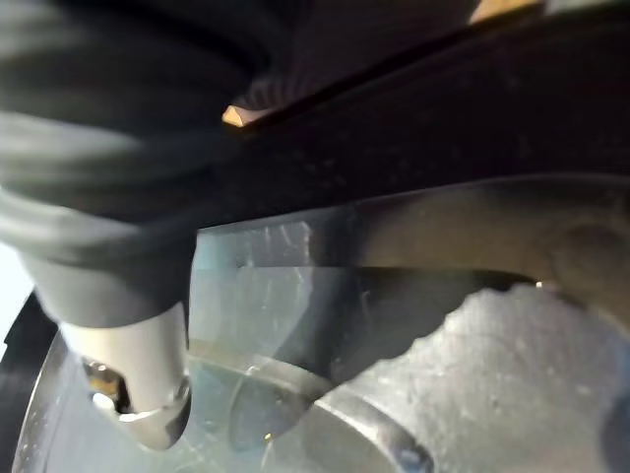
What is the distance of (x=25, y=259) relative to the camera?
0.062 metres

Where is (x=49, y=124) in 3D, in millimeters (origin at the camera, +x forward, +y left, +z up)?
(52, 42, 21)

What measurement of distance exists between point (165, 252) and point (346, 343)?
0.074 meters

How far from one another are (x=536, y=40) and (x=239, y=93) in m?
0.070

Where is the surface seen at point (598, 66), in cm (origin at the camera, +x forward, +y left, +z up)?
(6.5, -6.3, 3.9)

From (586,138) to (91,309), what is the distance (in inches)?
4.53

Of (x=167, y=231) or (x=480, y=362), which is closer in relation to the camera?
(x=167, y=231)

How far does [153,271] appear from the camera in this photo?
0.072m

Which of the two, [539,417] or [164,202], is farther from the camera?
[539,417]

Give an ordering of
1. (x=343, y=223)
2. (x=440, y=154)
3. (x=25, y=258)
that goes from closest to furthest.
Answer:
(x=25, y=258) < (x=440, y=154) < (x=343, y=223)

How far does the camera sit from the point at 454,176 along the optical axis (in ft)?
0.277

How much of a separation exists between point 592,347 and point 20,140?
13.8 centimetres

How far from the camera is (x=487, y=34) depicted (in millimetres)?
75

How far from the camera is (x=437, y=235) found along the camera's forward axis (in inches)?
3.59

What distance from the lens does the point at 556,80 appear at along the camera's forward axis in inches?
2.68

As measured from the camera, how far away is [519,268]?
0.081m

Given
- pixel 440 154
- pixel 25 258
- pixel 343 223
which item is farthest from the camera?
pixel 343 223

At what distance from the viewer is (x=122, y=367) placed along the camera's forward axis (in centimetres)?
8.1

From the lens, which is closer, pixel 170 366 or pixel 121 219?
pixel 121 219

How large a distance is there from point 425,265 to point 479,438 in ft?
0.178

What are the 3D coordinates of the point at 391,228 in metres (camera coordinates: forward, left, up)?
(0.099, -0.029, 0.007)

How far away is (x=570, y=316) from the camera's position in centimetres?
8.9

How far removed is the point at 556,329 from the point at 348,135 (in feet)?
0.271
